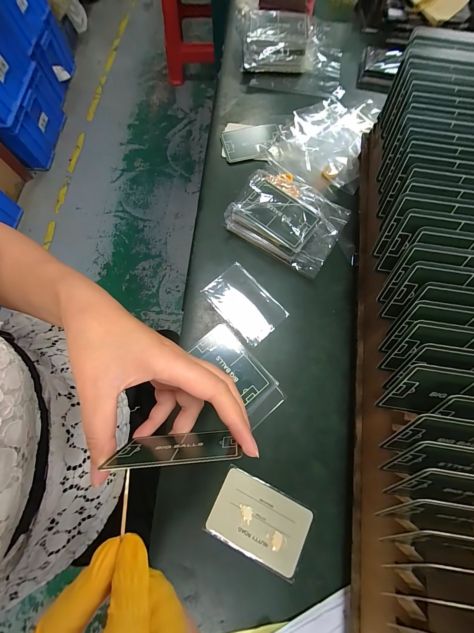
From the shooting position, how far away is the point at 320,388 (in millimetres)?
246

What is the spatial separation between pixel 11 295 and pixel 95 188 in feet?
4.34

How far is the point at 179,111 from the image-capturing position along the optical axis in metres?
1.40

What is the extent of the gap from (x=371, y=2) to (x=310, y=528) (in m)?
0.80

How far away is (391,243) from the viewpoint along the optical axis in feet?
0.63

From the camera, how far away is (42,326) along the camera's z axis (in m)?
0.34

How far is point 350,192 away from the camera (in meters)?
0.31

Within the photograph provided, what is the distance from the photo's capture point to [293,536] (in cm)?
21.2

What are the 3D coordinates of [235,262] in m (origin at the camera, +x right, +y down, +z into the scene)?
(-0.002, -0.063, 0.279)

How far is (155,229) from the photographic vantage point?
115.0cm

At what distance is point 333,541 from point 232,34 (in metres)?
0.67

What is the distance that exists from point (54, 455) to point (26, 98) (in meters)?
1.60

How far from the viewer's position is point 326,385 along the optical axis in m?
0.25

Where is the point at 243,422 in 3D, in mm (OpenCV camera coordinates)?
(4, 70, 156)

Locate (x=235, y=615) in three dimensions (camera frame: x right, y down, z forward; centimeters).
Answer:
(-0.1, 24.9, 19.8)

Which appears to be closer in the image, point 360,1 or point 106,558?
point 106,558

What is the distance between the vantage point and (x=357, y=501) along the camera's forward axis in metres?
0.20

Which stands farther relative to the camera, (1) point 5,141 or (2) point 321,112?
(1) point 5,141

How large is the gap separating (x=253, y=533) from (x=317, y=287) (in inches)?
9.74

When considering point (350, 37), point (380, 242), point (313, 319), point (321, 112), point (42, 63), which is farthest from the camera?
point (42, 63)

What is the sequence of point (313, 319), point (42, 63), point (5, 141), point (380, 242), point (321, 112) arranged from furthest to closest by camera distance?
point (42, 63) → point (5, 141) → point (321, 112) → point (313, 319) → point (380, 242)

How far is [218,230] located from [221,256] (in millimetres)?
35

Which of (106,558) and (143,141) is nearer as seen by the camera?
(106,558)
